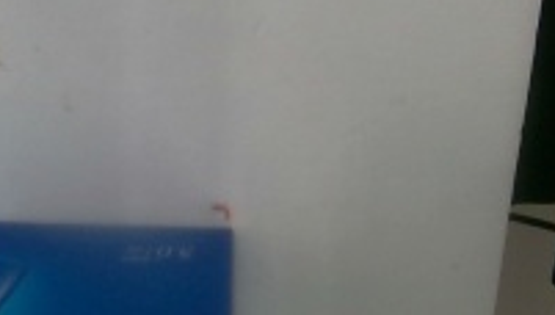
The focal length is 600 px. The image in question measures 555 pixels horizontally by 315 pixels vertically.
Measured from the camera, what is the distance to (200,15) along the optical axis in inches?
10.81

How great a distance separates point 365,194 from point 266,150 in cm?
5.6

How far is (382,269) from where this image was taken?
1.068ft

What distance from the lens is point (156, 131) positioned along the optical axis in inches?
11.46

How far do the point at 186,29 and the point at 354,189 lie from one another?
116 mm

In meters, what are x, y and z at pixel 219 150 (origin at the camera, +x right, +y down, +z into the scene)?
(-0.029, -0.004, 0.297)

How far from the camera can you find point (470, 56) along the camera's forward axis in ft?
0.96

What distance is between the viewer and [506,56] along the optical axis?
11.53 inches

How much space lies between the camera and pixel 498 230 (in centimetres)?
32.3

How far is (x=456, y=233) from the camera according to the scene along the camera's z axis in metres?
0.32

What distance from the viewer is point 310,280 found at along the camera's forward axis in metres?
0.33

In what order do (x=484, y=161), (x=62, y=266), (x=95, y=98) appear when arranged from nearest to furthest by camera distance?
1. (x=62, y=266)
2. (x=95, y=98)
3. (x=484, y=161)

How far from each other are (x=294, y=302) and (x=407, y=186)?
87 mm

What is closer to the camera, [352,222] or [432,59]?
[432,59]

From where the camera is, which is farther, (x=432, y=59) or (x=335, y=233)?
(x=335, y=233)

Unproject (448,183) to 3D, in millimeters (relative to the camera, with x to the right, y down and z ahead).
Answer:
(84, 13, 312)

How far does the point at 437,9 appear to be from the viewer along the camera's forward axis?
0.928ft

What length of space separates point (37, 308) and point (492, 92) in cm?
22.7

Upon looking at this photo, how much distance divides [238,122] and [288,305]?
10.6 centimetres

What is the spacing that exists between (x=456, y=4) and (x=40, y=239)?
228 millimetres

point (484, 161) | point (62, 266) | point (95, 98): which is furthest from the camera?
point (484, 161)

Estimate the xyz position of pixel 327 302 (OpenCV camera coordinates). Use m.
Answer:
(0.026, 0.078, 0.330)
